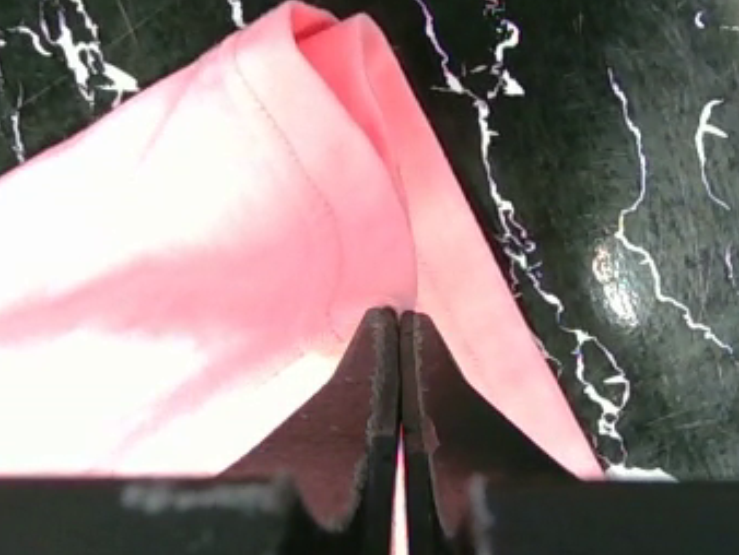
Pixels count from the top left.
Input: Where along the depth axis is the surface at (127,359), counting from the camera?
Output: 9.0 inches
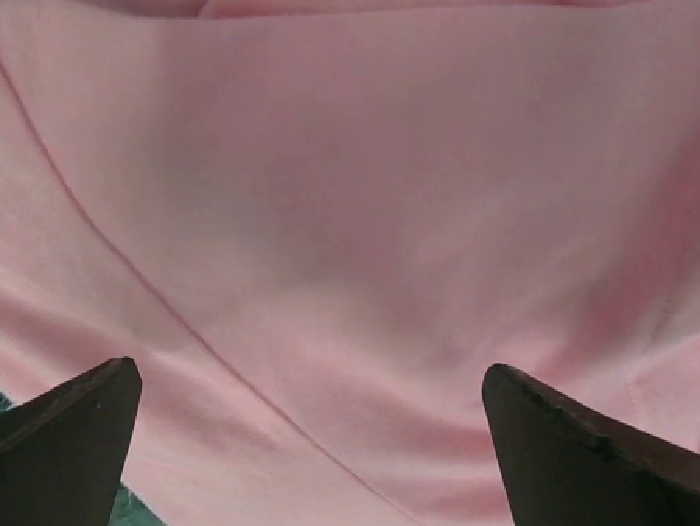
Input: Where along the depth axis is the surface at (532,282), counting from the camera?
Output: 6.3 inches
